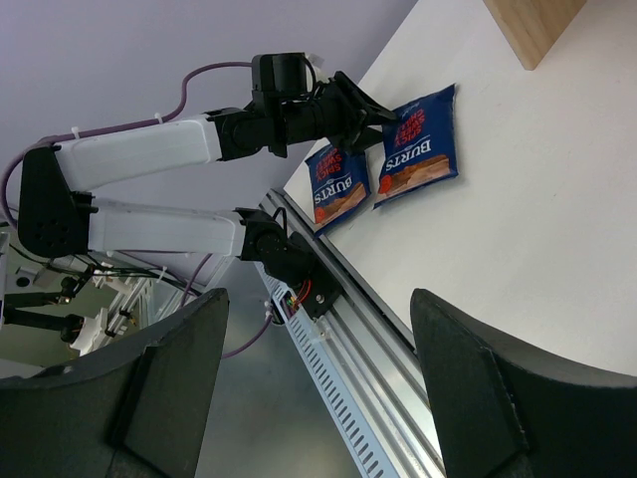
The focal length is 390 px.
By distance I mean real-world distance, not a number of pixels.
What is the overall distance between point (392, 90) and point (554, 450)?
0.733 metres

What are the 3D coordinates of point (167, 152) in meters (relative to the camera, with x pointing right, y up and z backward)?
(-0.187, 0.109, -0.470)

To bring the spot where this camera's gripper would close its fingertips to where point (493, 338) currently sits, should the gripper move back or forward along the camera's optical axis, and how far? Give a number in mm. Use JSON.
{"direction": "back", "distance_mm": 57}

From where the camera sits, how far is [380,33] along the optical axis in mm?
835

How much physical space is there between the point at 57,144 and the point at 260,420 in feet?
1.501

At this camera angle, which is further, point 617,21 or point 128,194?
point 128,194

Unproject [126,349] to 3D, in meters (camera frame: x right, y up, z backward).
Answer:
(-0.043, -0.023, -0.086)

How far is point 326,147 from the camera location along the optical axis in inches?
28.79

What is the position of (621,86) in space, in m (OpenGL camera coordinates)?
(0.314, 0.165, -0.405)

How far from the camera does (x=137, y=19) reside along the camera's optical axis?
66.0cm

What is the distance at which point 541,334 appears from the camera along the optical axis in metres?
0.360

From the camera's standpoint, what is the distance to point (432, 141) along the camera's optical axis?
547 millimetres

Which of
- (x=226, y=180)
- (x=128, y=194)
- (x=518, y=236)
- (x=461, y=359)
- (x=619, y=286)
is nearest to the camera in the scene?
(x=461, y=359)

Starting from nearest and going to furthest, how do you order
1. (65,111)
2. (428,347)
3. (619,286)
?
(428,347)
(619,286)
(65,111)

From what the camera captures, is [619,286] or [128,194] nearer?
[619,286]

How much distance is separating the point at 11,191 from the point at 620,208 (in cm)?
91.1

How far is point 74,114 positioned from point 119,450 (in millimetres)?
784

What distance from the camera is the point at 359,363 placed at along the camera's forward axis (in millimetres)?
498

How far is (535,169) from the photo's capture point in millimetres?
436

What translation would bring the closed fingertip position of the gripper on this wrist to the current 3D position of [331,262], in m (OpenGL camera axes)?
(0.017, -0.011, -0.478)

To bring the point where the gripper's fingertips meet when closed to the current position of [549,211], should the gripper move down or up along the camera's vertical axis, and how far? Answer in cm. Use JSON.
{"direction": "up", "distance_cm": 5.2}

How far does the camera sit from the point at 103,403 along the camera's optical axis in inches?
2.53

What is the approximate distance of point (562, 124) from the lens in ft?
1.427

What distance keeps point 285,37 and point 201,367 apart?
787 mm

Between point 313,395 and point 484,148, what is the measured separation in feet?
1.314

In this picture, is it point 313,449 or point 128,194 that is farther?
point 128,194

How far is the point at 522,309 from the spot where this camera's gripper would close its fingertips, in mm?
310
